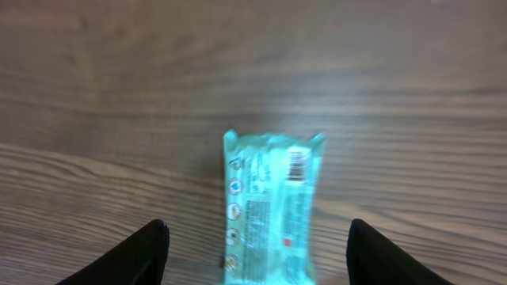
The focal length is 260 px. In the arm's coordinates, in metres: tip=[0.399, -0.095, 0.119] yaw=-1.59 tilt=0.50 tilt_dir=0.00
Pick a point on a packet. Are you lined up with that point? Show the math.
Packet: at (273, 161)
Spot straight below the gripper: (253, 193)
Error right in the image ≈ 0.016 m
Error up in the image ≈ 0.024 m
Image right, in the arm's axes = (cos(yaw), sin(yaw)) = (cos(-1.59), sin(-1.59)) = (-0.019, -1.000)
Image up, in the arm's axes = (-sin(yaw), cos(yaw)) = (1.000, -0.019)
Move = error right · image right + error up · image up = 0.016 · (-0.019, -1.000) + 0.024 · (1.000, -0.019) = (0.024, -0.016) m
New position = tip + move = (0.399, -0.095) + (0.024, -0.016) = (0.423, -0.111) m
Distance to move = √(0.024² + (-0.016)²) = 0.029 m
Lined up (within 0.02 m)? 0.029 ≥ 0.02, so no
